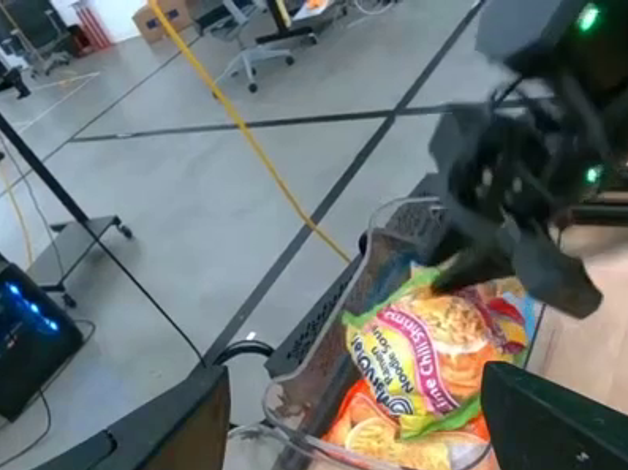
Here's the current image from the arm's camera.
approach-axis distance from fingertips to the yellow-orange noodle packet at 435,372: 0.218 m.
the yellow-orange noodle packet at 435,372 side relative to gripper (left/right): Right.
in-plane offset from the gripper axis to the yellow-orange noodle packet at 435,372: Right 0.080 m, down 0.120 m.
